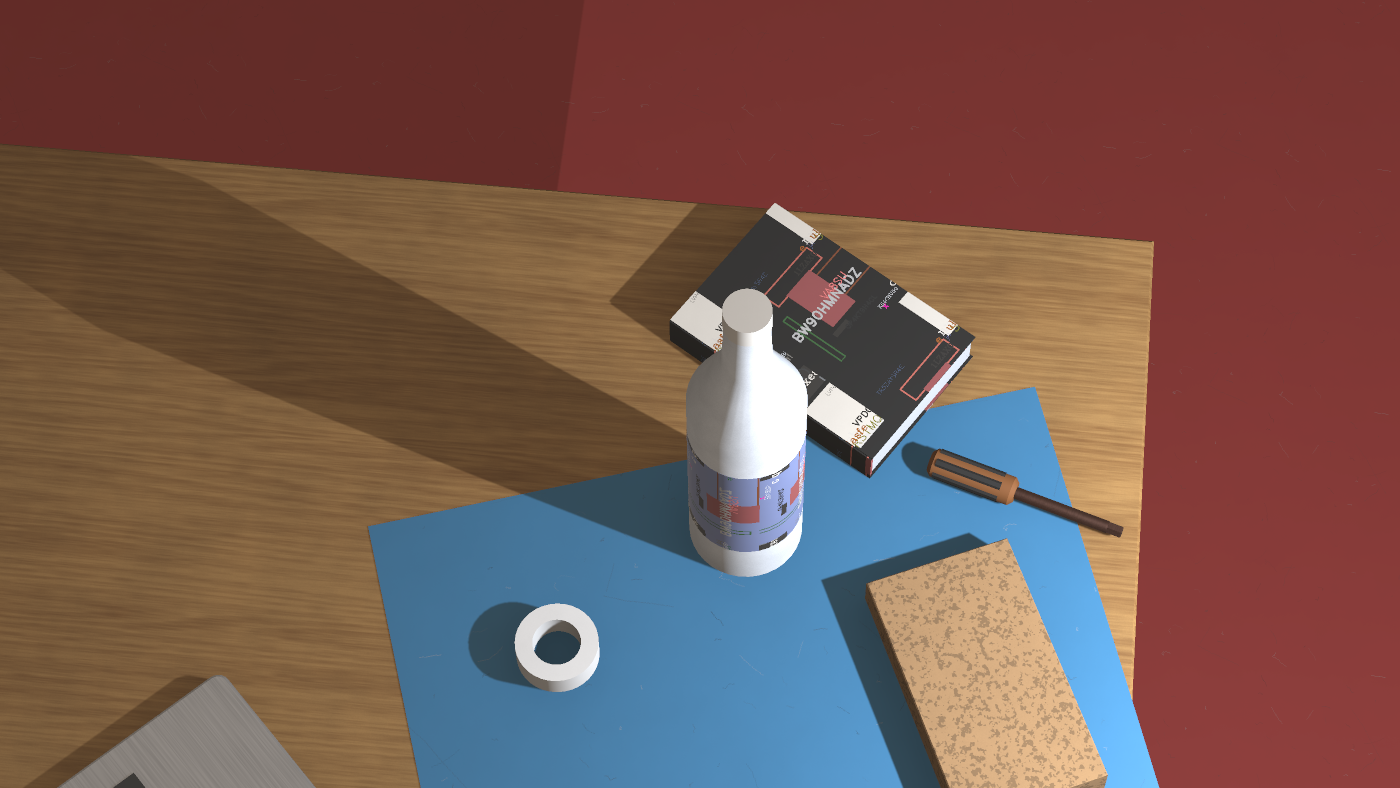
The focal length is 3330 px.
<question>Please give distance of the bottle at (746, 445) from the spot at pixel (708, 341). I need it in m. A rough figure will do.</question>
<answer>0.2 m.</answer>
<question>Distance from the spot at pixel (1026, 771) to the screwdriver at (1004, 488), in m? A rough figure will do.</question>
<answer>0.2 m.</answer>
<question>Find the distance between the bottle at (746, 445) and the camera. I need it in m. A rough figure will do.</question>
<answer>2.1 m.</answer>
